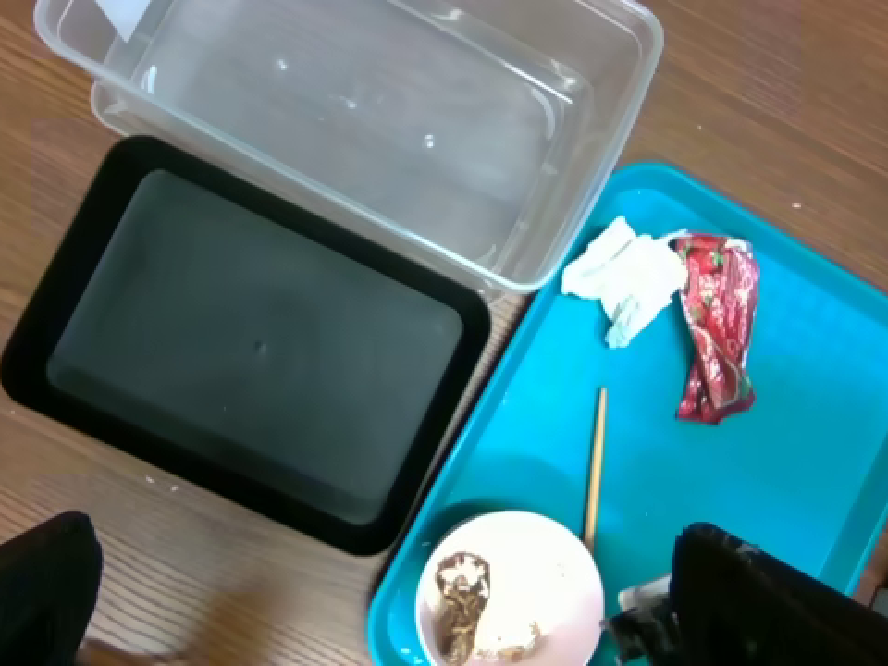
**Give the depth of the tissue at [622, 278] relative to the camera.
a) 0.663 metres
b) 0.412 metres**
b

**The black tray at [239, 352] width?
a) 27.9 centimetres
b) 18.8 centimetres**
b

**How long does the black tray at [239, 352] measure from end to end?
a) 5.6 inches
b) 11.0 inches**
b

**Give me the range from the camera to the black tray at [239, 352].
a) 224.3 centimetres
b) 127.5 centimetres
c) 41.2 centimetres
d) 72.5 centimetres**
c

